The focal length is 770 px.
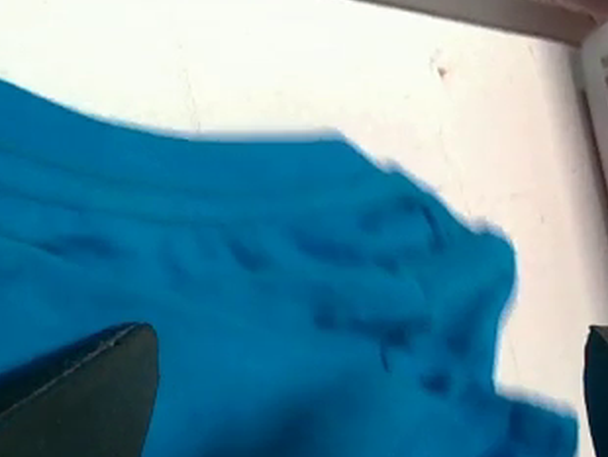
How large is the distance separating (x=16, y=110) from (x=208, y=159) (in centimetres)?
4.8

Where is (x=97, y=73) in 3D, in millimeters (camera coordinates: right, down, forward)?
(-45, -34, 175)

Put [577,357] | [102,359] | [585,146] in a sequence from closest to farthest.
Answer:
1. [102,359]
2. [577,357]
3. [585,146]

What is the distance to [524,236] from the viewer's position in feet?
1.031

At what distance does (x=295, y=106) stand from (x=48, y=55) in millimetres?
71

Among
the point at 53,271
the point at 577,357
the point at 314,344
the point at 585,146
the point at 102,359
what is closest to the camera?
the point at 102,359

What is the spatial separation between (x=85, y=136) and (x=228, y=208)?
4.1 centimetres

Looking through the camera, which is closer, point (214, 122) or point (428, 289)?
point (214, 122)

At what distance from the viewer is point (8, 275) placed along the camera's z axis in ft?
0.489

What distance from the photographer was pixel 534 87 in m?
0.349

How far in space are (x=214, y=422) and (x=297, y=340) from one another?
3.4cm

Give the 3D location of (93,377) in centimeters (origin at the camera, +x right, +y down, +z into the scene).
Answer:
(-3.3, 2.4, 12.6)

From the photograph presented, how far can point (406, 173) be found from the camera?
256 millimetres

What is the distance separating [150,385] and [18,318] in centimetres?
2.7

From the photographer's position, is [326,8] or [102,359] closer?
[102,359]

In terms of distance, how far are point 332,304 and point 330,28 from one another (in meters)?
0.086

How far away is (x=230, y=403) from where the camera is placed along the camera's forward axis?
18.2 centimetres

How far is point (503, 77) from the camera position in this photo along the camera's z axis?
12.83 inches

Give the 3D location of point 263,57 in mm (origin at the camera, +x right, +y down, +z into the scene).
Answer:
(-10, -46, 214)

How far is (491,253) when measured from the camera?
0.280m

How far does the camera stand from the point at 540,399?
0.299m

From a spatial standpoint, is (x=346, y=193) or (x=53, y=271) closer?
(x=53, y=271)

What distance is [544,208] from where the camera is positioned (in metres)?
0.335
